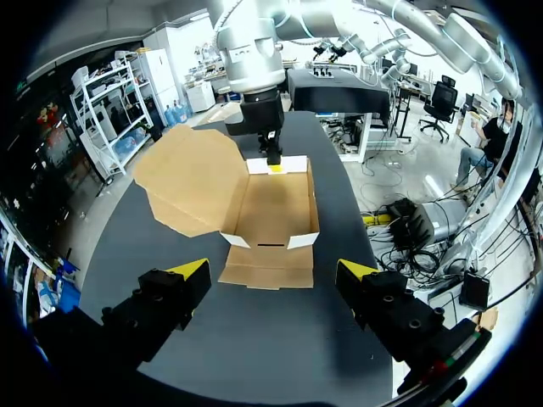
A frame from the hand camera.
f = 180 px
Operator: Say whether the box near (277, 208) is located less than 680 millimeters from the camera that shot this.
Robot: yes
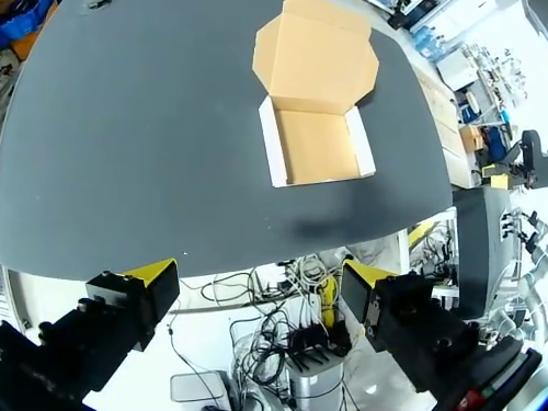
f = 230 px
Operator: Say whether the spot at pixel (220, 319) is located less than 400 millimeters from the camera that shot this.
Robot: no
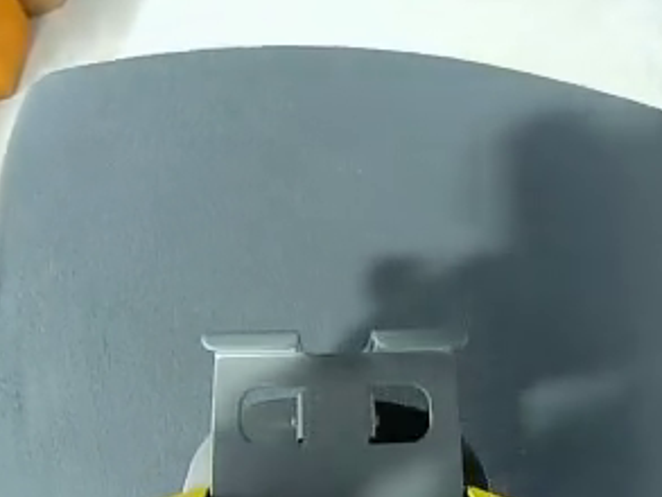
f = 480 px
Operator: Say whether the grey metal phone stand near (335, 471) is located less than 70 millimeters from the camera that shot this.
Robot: no
